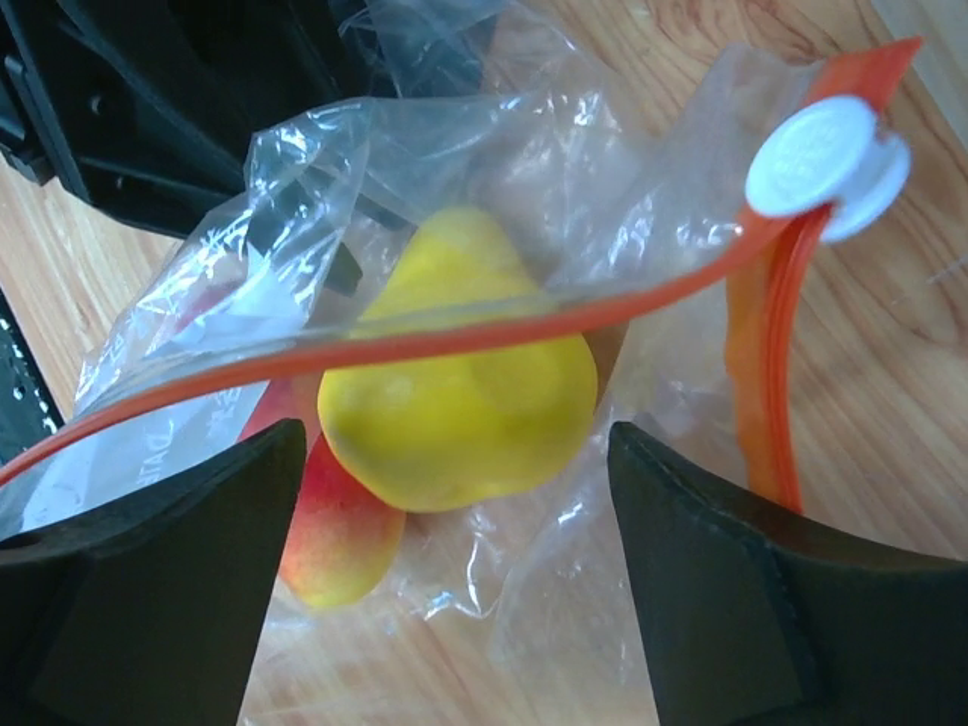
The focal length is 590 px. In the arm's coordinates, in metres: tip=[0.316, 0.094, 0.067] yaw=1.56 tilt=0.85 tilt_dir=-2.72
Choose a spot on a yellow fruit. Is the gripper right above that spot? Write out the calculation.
Yellow fruit: pixel (448, 431)
Where the gripper would land: (454, 436)
Gap right in the picture: about -0.001 m
Gap up in the picture: about 0.002 m
Picture right, in the arm's axes = (cos(yaw), sin(yaw)) = (cos(1.56), sin(1.56)) = (0.011, 1.000)
Picture up, in the arm's axes = (-sin(yaw), cos(yaw)) = (-1.000, 0.011)
Move = gap right * picture right + gap up * picture up = -0.001 * (0.011, 1.000) + 0.002 * (-1.000, 0.011) = (-0.002, -0.001) m
New position = tip + move = (0.316, 0.094) + (-0.002, -0.001) = (0.314, 0.093) m
Distance to move = sqrt((-0.002)^2 + (-0.001)^2) = 0.002 m
Lined up (within 0.02 m)? 0.002 < 0.02, so yes
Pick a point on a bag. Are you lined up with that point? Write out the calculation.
Bag: pixel (623, 248)
Where the gripper would land: (454, 436)
Gap right in the picture: about 0.030 m
Gap up in the picture: about 0.049 m
Picture right, in the arm's axes = (cos(yaw), sin(yaw)) = (cos(1.56), sin(1.56)) = (0.011, 1.000)
Picture up, in the arm's axes = (-sin(yaw), cos(yaw)) = (-1.000, 0.011)
Move = gap right * picture right + gap up * picture up = 0.030 * (0.011, 1.000) + 0.049 * (-1.000, 0.011) = (-0.049, 0.031) m
New position = tip + move = (0.316, 0.094) + (-0.049, 0.031) = (0.267, 0.125) m
Distance to move = sqrt((-0.049)^2 + 0.031^2) = 0.058 m
Lined up (within 0.02 m)? 0.058 >= 0.02, so no
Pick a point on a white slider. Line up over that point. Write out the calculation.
White slider: pixel (828, 155)
Where the gripper would land: (454, 436)
Gap right in the picture: about 0.077 m
Gap up in the picture: about 0.060 m
Picture right, in the arm's axes = (cos(yaw), sin(yaw)) = (cos(1.56), sin(1.56)) = (0.011, 1.000)
Picture up, in the arm's axes = (-sin(yaw), cos(yaw)) = (-1.000, 0.011)
Move = gap right * picture right + gap up * picture up = 0.077 * (0.011, 1.000) + 0.060 * (-1.000, 0.011) = (-0.059, 0.078) m
New position = tip + move = (0.316, 0.094) + (-0.059, 0.078) = (0.257, 0.172) m
Distance to move = sqrt((-0.059)^2 + 0.078^2) = 0.098 m
Lined up already (within 0.02 m)? 0.098 >= 0.02, so no
